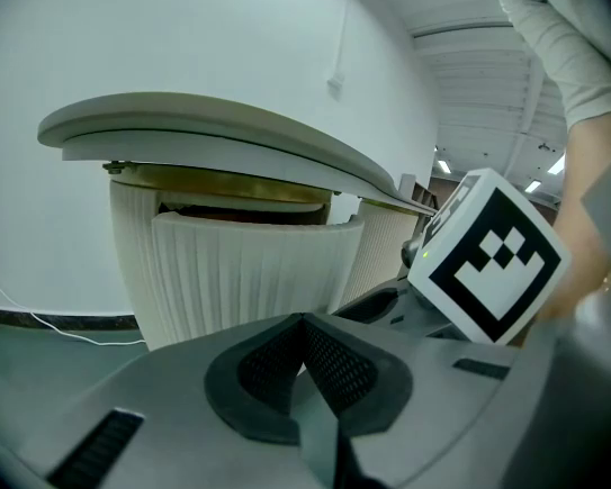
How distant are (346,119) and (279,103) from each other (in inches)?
16.18

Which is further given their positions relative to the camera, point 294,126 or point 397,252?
point 397,252

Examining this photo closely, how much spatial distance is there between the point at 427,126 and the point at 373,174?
7.228ft

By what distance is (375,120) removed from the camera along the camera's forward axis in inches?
36.18

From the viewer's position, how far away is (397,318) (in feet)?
0.36

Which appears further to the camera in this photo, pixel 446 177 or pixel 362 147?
pixel 446 177

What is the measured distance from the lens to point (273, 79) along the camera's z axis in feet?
1.68

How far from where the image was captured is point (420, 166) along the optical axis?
1.55 meters

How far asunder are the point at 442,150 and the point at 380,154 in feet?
13.42

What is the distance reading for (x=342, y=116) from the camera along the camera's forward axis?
768 millimetres

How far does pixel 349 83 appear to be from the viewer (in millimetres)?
704

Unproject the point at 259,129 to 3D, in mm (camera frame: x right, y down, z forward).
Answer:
(-18, -46, 58)

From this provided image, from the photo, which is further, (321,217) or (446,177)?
(446,177)

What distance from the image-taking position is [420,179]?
164.6 cm

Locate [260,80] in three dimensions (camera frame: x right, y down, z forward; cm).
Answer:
(-17.4, -65.1, 48.7)

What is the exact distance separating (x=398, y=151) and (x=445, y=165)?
4045 mm

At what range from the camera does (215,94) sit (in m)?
0.43
